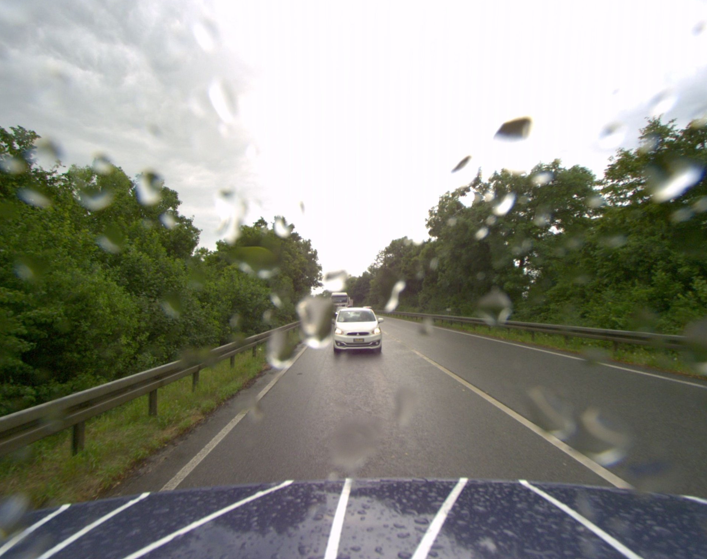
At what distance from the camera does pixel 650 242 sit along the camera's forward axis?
1152cm

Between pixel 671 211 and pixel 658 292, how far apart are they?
324 cm

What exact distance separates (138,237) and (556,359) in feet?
43.8

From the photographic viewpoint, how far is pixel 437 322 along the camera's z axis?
1151 inches

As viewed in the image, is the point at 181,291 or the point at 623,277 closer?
the point at 181,291

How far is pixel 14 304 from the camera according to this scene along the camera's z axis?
4.45m

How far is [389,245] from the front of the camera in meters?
62.4

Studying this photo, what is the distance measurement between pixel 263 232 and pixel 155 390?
1047 inches

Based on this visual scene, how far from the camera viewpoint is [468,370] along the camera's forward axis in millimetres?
8320

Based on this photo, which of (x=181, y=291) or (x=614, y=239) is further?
(x=614, y=239)

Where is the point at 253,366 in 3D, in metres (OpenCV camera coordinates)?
(-2.70, 2.36, 8.90)

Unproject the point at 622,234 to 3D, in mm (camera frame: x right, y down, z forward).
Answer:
(11388, -1834, 14783)

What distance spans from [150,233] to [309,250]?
38.9 meters

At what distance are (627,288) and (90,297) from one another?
1706 cm

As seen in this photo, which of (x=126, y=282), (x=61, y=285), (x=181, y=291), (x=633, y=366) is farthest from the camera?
(x=181, y=291)

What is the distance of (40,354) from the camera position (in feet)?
18.1

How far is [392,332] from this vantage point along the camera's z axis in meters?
19.9

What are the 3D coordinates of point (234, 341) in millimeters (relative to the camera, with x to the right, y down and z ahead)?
(-4713, 2470, 13136)

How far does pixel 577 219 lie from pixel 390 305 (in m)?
39.9

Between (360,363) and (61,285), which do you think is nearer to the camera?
(61,285)

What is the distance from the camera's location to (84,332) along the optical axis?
18.5ft

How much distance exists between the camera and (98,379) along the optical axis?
5.79 meters

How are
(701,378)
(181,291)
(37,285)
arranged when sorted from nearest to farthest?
(37,285) → (701,378) → (181,291)
